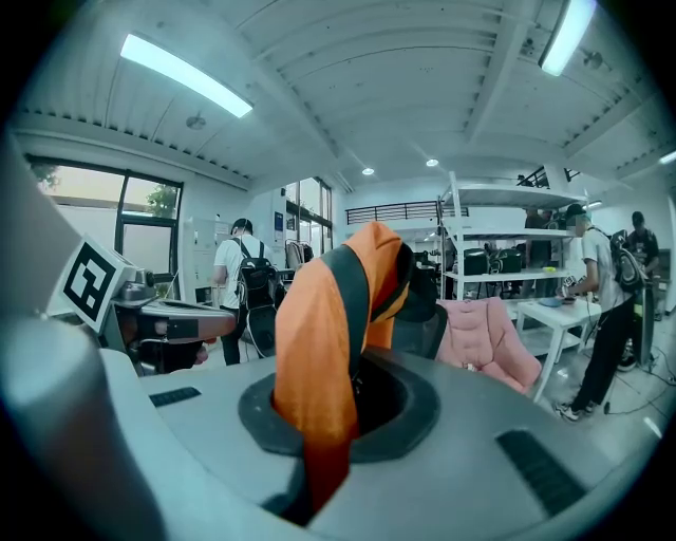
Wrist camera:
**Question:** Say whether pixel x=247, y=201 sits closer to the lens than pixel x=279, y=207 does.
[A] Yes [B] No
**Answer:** A

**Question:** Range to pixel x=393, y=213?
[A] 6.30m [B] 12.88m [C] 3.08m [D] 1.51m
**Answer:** A

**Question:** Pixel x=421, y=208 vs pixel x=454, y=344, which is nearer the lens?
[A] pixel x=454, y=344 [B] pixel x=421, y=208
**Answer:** A

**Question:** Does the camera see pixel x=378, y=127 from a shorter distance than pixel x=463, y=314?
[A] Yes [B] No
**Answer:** B

